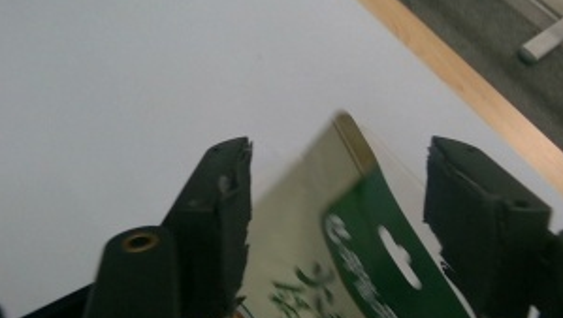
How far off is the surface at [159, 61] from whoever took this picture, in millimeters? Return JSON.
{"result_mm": 358}
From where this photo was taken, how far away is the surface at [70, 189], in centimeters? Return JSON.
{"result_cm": 30.3}
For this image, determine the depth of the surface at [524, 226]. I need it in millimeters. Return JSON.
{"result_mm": 67}
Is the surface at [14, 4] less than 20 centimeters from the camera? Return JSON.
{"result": false}
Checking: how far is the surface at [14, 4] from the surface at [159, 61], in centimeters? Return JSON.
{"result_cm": 13.8}
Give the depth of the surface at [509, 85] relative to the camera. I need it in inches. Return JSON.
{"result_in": 49.6}
